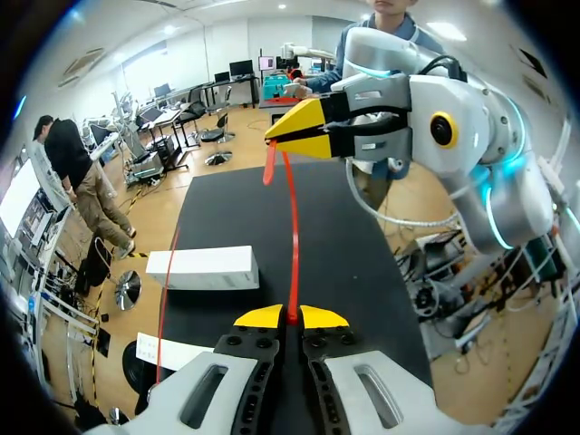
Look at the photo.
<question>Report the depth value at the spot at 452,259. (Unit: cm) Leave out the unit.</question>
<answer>95.9</answer>
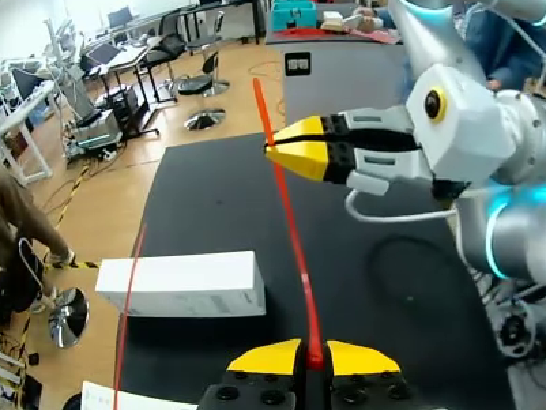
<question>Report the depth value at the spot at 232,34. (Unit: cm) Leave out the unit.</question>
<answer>412.4</answer>
